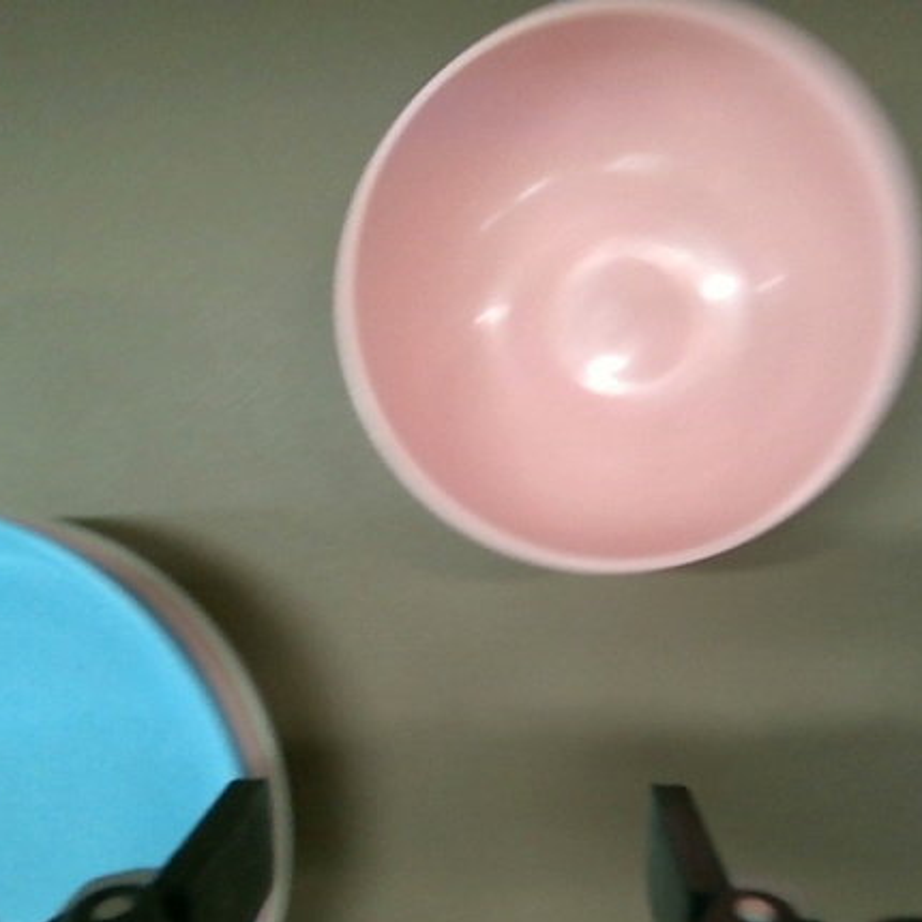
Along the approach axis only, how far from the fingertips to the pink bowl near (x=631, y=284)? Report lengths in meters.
0.091 m.
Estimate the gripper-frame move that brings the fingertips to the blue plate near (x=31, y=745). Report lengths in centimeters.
Left 15.2 cm / down 2.9 cm / forward 11.1 cm.
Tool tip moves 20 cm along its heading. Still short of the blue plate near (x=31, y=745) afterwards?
No.
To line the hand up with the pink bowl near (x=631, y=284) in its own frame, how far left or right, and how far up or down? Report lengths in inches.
Right 1.7 in / up 4.6 in.
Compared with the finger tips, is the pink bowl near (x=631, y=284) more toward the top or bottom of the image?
Top.
